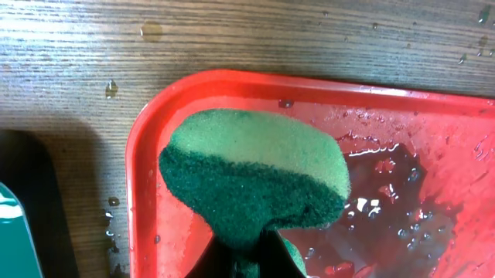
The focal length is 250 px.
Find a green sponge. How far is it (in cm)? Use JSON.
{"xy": [255, 174], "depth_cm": 6.8}
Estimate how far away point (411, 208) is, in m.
0.209
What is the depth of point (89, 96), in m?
0.122
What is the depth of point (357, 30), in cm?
14.3
